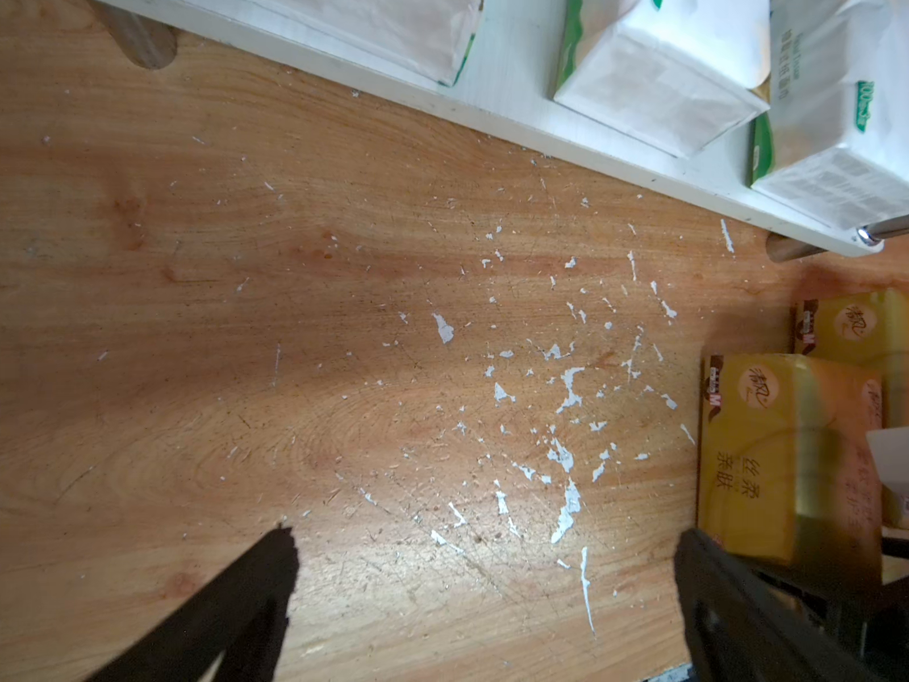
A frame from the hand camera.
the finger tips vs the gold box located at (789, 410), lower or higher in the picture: lower
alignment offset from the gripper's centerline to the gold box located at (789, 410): right: 195 mm, down: 62 mm
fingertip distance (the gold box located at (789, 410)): 242 mm
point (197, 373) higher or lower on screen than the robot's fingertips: higher
